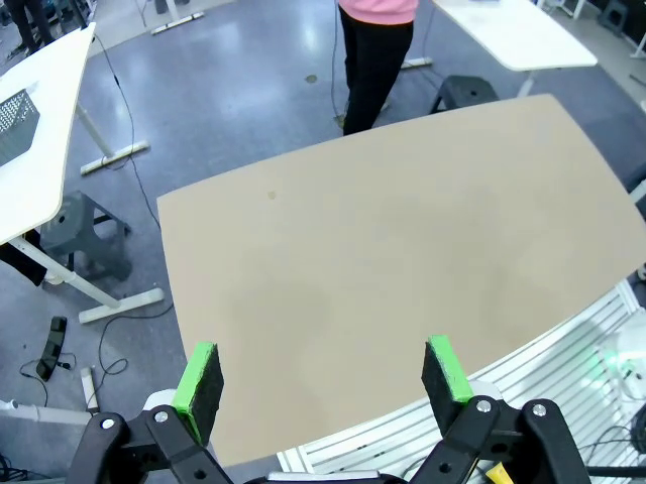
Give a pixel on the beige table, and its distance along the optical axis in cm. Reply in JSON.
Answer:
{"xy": [384, 253], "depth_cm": 72.4}

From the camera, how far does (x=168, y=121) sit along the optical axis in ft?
6.908

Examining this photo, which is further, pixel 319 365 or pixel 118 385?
pixel 118 385

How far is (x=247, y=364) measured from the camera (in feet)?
2.085

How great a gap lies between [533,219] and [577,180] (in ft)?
0.751

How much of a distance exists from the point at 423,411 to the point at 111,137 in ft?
7.805

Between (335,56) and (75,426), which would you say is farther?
(335,56)

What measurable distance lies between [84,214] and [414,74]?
214.9 cm

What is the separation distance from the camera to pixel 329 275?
70.7 centimetres

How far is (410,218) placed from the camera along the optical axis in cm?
75.6

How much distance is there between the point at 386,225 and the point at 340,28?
2.401m

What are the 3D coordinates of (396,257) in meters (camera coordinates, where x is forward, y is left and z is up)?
(0.719, -0.148, -0.017)

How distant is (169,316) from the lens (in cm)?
158.2

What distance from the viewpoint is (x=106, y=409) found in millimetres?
1385

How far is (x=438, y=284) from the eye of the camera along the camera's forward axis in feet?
2.271

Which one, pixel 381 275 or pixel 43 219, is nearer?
pixel 381 275

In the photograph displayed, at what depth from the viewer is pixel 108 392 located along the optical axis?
1.420m

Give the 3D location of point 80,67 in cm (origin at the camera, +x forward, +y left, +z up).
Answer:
(109.1, 94.8, 71.6)
